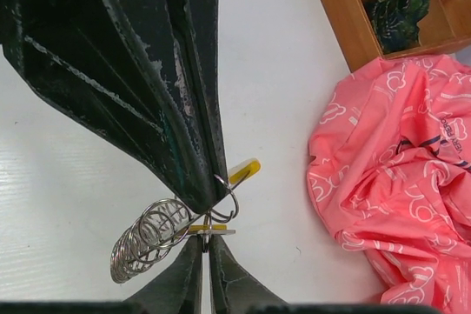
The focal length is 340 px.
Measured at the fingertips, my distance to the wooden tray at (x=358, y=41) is 16.4 in.
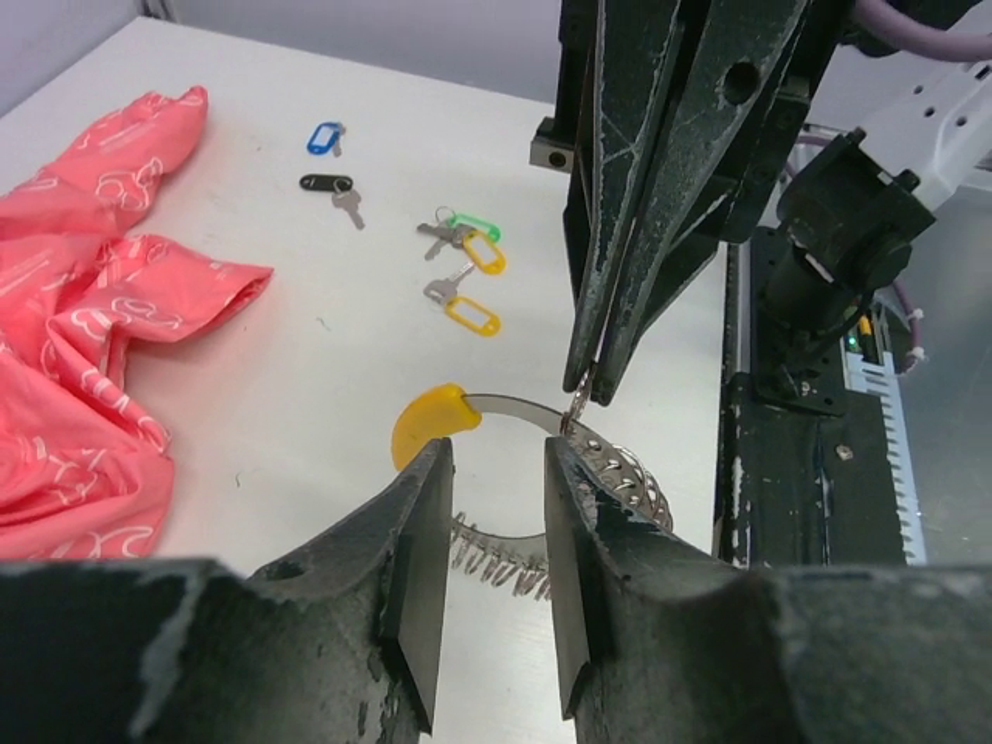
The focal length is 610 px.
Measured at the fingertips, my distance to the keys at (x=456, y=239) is 15.8 in.
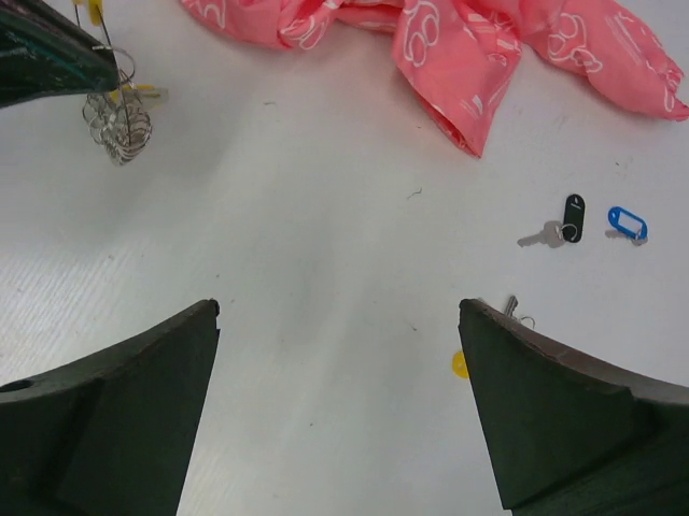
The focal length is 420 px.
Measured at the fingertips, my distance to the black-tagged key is 12.6 in.
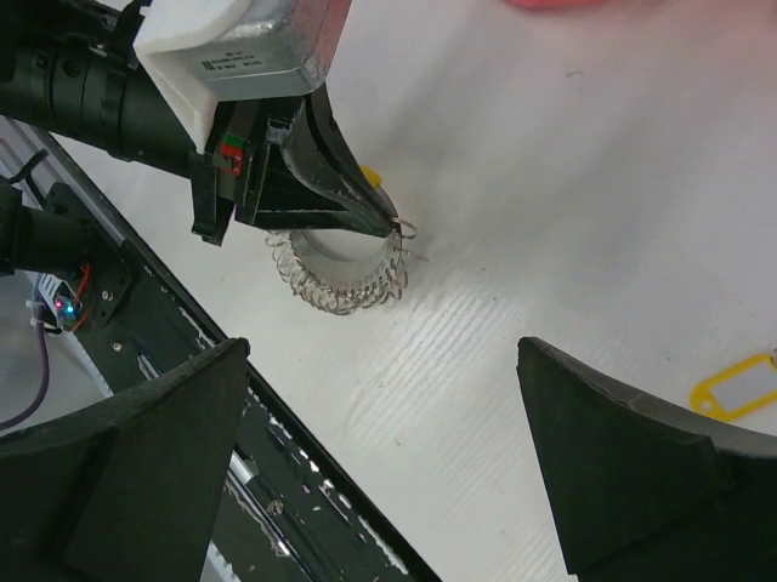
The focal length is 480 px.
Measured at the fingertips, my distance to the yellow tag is 8.0 in.
